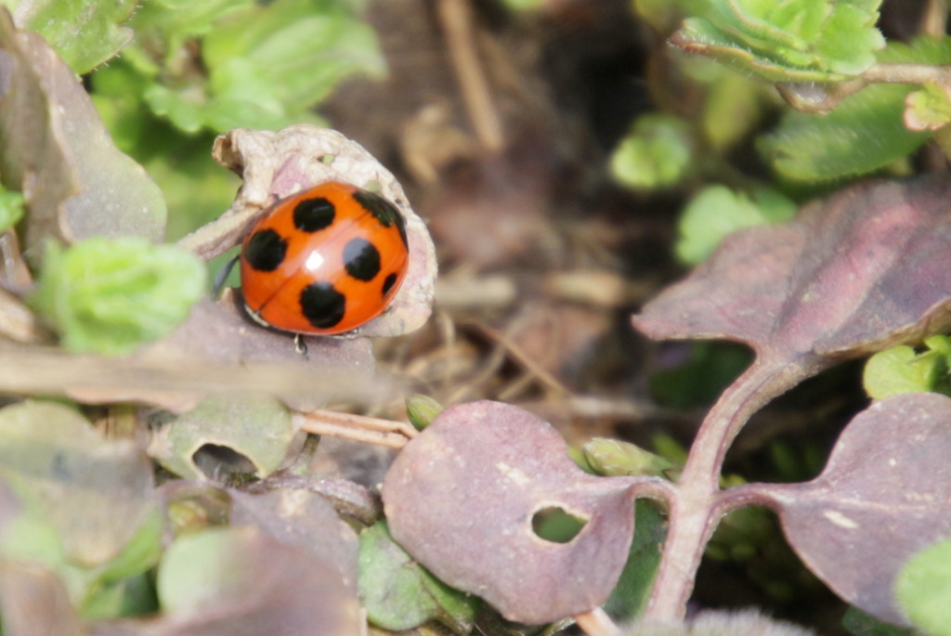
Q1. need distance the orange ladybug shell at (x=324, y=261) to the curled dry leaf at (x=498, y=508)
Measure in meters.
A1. 0.012 m

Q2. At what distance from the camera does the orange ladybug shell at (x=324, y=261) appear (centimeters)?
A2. 6.0 cm

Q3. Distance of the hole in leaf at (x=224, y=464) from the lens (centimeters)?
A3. 5.7 cm

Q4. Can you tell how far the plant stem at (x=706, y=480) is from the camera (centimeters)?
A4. 5.6 cm

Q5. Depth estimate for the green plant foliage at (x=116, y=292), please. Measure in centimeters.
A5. 5.1 cm

